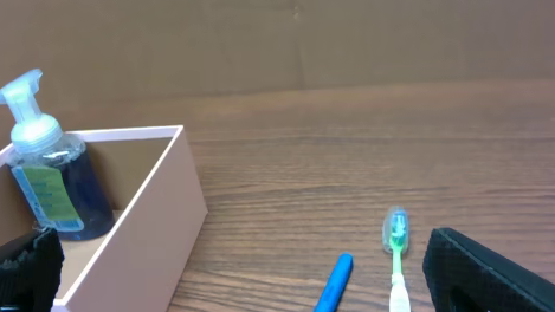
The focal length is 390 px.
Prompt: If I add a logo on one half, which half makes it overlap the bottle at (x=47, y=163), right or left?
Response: left

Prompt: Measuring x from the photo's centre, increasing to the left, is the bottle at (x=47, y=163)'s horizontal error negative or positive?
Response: positive

